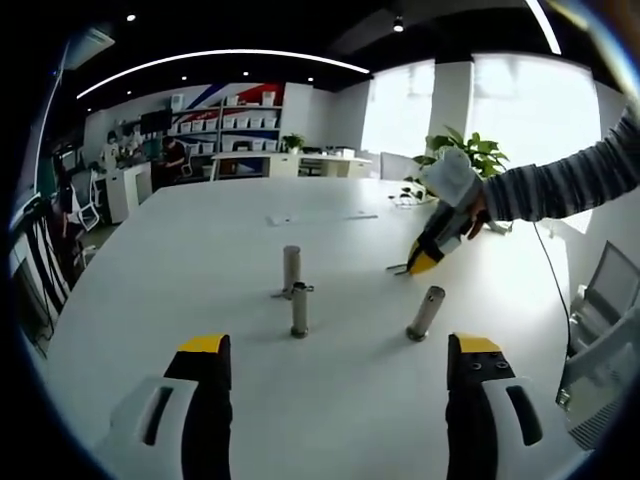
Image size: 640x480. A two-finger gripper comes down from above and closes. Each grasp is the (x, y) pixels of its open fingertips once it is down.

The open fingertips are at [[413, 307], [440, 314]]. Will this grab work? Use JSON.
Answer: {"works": true}

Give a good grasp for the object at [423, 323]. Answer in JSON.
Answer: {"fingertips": [[408, 310], [445, 314]]}

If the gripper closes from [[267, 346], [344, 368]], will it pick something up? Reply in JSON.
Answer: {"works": false, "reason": "misses"}

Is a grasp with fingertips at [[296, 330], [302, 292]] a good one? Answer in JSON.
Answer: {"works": true}

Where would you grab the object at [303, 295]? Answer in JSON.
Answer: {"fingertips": [[290, 292], [311, 331]]}

